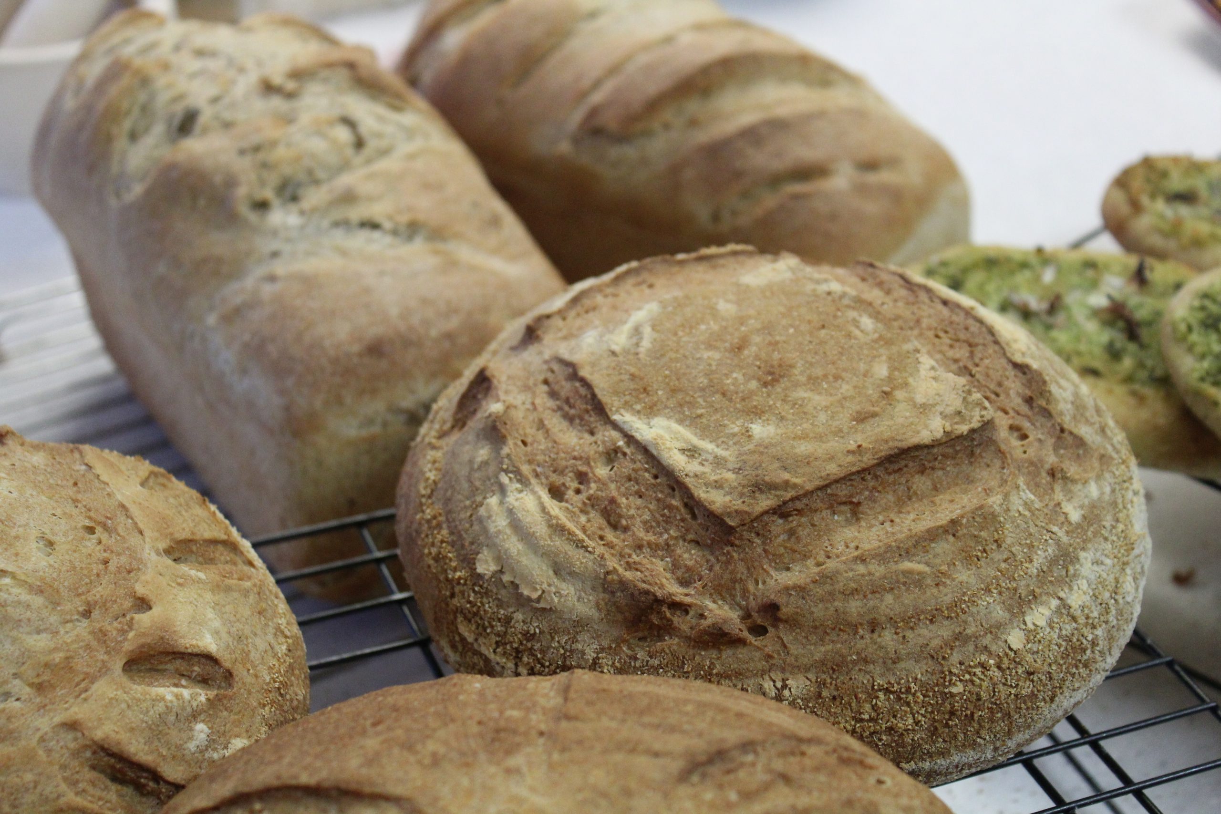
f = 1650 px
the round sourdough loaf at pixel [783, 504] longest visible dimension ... 20 cm.
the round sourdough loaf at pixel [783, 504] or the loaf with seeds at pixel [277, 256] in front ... The round sourdough loaf.
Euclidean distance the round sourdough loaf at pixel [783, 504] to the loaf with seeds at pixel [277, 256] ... 22 cm.
